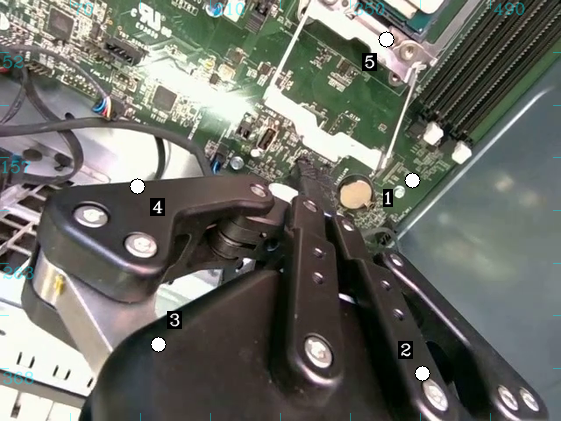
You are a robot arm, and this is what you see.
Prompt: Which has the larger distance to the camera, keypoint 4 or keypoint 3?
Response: Keypoint 4

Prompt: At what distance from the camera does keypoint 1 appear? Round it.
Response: 21 cm

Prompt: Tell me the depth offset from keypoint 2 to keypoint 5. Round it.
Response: 10 cm

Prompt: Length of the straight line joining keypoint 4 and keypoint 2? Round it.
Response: 8 cm

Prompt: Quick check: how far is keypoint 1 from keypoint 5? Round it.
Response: 8 cm

